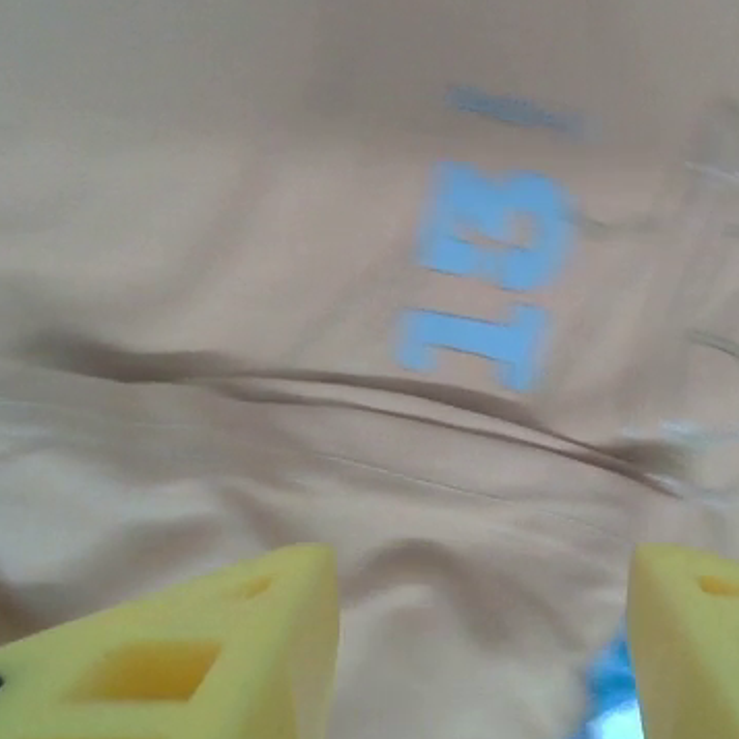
The displacement from the fingertips to the tan cloth seen at (483, 199) in the end-effector frame is 0.1 centimetres right, 1.5 centimetres up and 8.6 centimetres forward.
